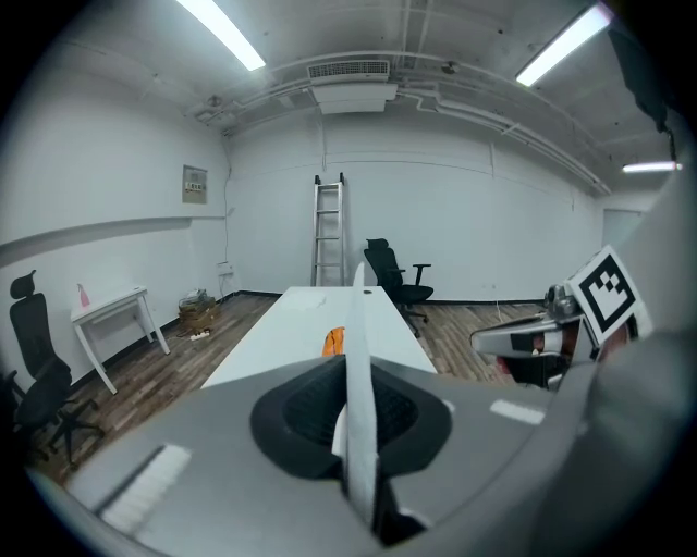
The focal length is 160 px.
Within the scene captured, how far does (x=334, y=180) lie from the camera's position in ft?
6.36

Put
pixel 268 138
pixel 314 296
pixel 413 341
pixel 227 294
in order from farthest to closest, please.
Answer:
pixel 227 294, pixel 268 138, pixel 314 296, pixel 413 341

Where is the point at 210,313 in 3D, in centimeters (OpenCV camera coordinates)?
(-169.6, 48.6, 173.7)

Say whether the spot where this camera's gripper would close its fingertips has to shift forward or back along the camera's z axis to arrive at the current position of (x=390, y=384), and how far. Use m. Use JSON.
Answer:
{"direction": "back", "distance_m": 0.043}

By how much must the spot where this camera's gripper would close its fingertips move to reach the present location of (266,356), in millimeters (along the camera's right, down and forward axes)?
(-229, 178, 308)

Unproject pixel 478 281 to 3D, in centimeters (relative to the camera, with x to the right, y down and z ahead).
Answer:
(198.8, 7.6, 200.5)

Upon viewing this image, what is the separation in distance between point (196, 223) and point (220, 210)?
0.47 meters

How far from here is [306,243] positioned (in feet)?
7.17

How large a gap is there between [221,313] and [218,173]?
207.1 cm

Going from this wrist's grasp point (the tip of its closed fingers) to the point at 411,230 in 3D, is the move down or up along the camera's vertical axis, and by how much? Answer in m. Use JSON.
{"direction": "up", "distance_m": 0.648}

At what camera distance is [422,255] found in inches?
80.25

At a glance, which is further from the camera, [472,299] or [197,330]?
[472,299]

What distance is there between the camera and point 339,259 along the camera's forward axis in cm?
199.2

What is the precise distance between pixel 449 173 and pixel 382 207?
1029 mm

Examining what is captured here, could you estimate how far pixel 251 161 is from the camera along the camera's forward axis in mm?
1960

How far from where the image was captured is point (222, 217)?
6.974 ft

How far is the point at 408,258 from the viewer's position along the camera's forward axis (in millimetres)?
2075

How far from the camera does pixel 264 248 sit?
2280 millimetres

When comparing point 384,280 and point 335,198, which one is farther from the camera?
point 335,198

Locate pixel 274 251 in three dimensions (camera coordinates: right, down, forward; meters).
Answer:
(-0.995, -0.354, 2.273)

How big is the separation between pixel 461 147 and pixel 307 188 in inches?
85.87

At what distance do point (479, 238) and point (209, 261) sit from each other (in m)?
3.85

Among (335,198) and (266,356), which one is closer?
(266,356)

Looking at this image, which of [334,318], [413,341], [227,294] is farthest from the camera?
[227,294]

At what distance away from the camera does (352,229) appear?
207.4 cm

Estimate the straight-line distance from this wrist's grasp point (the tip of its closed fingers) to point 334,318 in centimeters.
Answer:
53.7

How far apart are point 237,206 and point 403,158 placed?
96.75 inches
